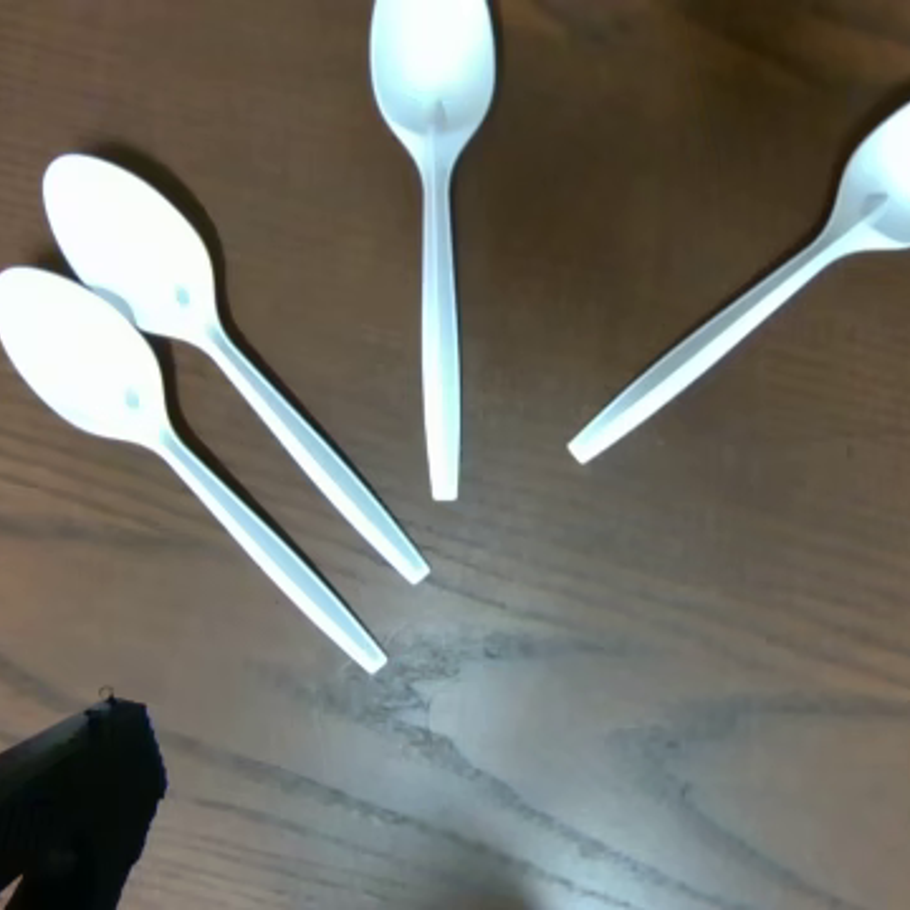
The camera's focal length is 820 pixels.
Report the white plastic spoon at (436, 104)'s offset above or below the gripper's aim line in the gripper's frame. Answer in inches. 2 inches up
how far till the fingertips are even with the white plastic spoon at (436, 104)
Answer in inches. 8 inches
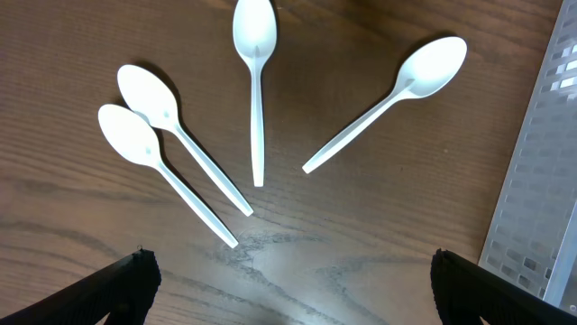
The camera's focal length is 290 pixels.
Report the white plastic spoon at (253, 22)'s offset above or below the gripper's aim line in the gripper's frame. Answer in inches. 3 inches up
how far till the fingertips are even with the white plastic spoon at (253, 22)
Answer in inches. 8 inches
